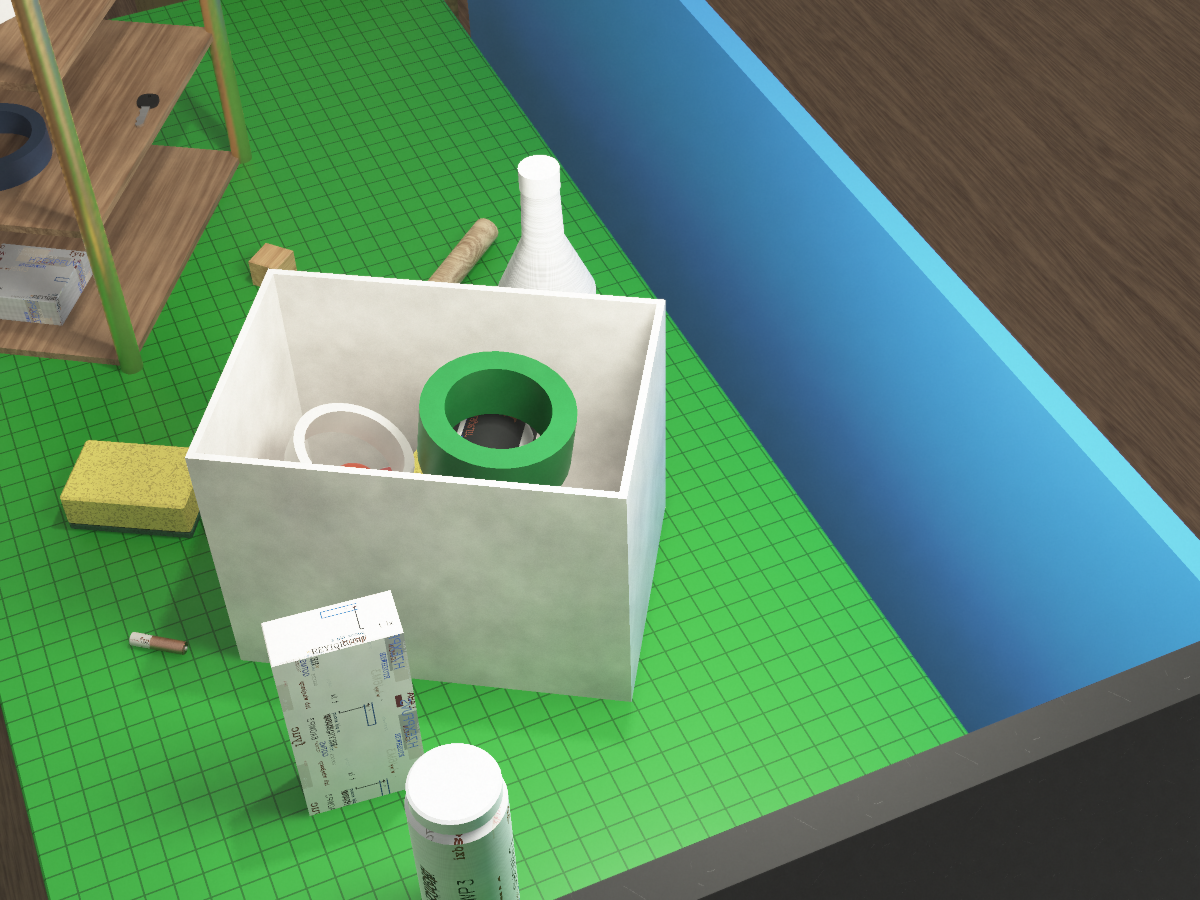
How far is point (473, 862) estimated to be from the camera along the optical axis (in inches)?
43.10

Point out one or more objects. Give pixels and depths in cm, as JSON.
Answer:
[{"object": "battery", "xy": [158, 643], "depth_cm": 134.9}, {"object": "block", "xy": [270, 260], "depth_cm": 163.7}]

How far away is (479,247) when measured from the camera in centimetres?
165.9

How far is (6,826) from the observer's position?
216.9cm

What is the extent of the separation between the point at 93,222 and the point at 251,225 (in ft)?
0.911

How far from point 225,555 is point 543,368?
0.861 ft

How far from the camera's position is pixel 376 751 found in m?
1.220

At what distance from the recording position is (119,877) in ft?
3.996

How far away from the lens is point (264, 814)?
125.1 cm

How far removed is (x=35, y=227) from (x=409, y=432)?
1.206 ft

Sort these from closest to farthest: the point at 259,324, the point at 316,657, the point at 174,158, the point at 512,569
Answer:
the point at 316,657, the point at 512,569, the point at 259,324, the point at 174,158

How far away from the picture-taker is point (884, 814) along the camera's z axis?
0.614 metres

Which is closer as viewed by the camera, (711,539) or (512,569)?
(512,569)

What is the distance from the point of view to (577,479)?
1.435m

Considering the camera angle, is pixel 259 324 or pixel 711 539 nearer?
pixel 259 324

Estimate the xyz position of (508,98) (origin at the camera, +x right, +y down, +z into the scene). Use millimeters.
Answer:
(-96, -369, 1863)

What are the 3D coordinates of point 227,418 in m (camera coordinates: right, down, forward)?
(-0.263, -0.022, 1.253)

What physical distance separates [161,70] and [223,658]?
602 millimetres
